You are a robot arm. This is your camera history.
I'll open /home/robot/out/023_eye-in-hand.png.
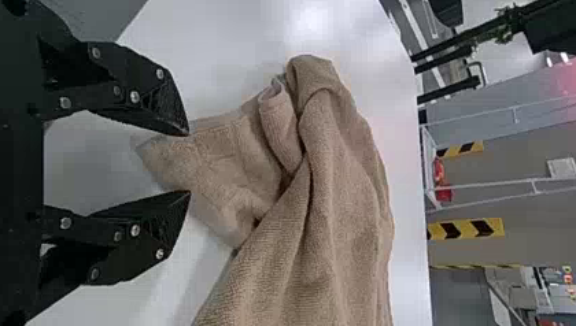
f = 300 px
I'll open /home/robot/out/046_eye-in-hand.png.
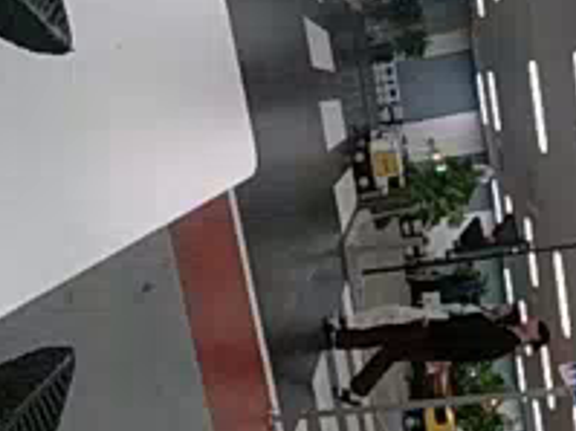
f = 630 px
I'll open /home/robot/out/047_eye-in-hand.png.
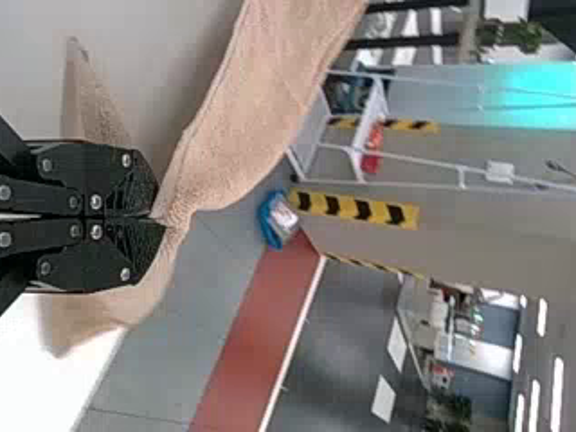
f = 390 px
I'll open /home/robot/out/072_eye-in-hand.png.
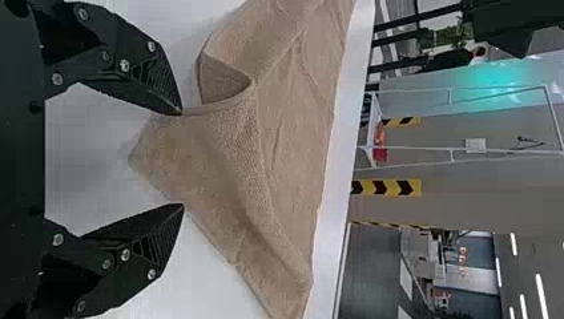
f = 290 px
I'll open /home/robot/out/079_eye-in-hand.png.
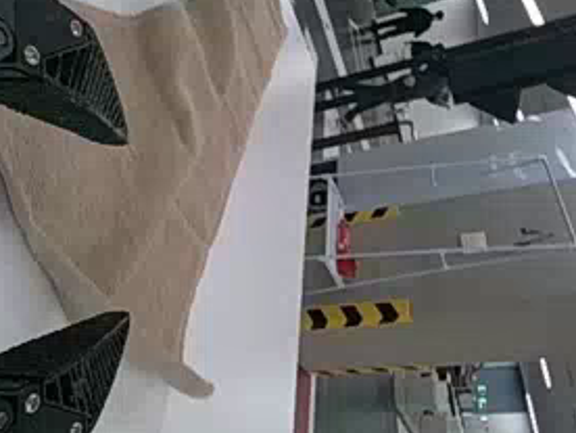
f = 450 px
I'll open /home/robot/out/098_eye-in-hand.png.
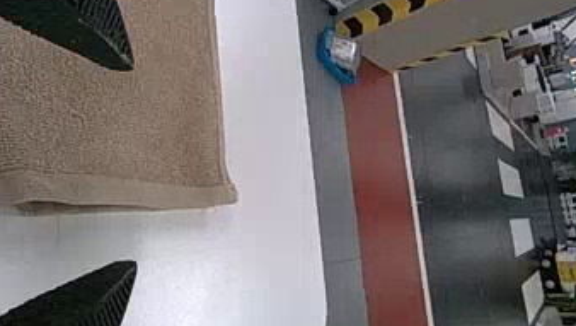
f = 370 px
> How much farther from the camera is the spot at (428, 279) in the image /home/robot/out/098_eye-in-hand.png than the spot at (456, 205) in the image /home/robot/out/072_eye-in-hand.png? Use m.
0.58
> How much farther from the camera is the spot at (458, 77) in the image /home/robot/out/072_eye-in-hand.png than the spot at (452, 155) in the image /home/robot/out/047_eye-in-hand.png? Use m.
0.33
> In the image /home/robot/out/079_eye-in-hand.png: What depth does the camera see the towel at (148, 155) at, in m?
0.38
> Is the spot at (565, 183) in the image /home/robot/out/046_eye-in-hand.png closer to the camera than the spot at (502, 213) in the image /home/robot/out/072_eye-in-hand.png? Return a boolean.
False
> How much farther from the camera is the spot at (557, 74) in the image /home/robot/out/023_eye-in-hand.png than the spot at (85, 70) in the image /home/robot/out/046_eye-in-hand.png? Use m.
1.68
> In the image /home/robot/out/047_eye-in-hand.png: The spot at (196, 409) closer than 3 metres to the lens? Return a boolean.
True
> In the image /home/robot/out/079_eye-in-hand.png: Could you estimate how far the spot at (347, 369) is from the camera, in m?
2.90
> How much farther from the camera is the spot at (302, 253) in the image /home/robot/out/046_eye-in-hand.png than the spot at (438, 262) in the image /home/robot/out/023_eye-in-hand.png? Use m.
2.31
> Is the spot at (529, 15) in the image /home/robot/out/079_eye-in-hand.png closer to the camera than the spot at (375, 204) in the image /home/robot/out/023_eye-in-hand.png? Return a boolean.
False
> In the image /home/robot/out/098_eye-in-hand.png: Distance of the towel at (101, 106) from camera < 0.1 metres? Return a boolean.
False
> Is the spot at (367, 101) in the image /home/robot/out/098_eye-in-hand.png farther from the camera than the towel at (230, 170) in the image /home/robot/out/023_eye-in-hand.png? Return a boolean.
True
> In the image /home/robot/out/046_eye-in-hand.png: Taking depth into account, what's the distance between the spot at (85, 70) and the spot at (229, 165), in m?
0.27
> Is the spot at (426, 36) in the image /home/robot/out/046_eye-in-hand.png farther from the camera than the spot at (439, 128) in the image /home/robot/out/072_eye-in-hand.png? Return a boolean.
True
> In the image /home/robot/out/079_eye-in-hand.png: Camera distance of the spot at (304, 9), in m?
4.73
